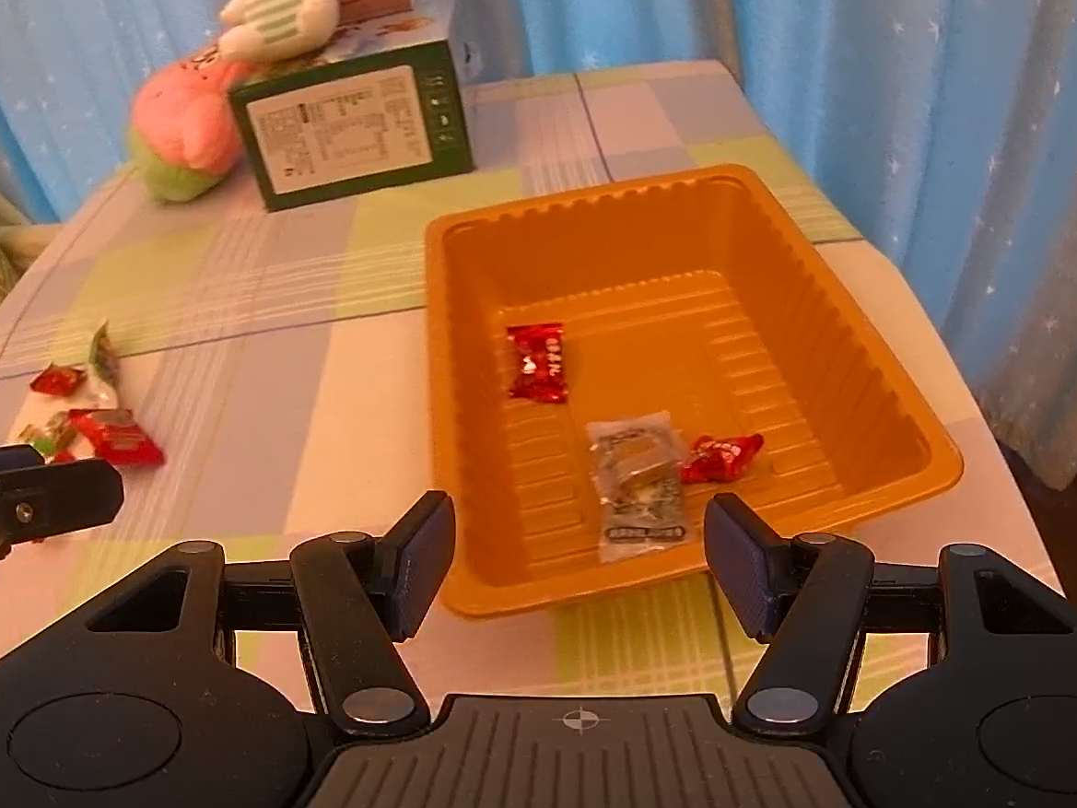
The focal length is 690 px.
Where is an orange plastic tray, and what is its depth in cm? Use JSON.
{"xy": [903, 404], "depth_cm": 28.1}
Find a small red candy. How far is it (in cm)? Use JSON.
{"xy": [720, 456], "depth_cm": 32.6}
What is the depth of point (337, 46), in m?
0.55
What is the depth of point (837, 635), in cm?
6.9
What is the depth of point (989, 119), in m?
0.79
